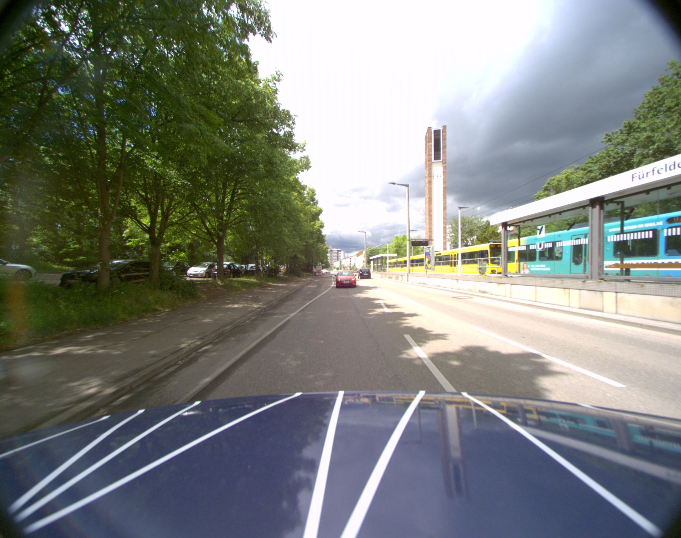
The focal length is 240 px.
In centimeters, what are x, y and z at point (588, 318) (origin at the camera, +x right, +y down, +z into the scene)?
(677, 128, 655)

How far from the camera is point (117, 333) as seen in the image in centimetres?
585

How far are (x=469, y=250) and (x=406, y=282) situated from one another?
6.63 metres

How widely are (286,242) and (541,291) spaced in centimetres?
1231

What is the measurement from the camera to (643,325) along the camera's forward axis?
5.54 metres

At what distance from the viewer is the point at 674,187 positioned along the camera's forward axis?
5441mm

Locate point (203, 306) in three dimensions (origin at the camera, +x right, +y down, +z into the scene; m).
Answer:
(-5.70, 1.45, 9.88)

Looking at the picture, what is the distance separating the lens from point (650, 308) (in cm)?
550

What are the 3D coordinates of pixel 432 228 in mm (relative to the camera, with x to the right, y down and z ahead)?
(21746, -10453, 57606)

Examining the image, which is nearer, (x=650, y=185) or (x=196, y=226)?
(x=650, y=185)

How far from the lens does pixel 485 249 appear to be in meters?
20.1

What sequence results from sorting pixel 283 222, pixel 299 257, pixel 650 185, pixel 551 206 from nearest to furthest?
pixel 650 185 < pixel 551 206 < pixel 283 222 < pixel 299 257

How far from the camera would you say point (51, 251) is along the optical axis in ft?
86.1

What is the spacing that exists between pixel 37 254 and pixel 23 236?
75.8ft

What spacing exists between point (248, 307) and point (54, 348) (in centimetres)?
565

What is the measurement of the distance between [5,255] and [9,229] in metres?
0.66

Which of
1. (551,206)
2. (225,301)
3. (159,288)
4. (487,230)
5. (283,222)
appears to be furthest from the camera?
(487,230)

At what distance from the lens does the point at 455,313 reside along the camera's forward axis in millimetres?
8291

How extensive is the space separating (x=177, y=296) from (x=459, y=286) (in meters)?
14.1

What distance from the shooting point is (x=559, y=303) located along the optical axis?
303 inches

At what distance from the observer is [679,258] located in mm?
8833

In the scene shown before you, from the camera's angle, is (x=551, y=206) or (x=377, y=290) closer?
(x=551, y=206)

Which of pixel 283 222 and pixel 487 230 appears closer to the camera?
pixel 283 222
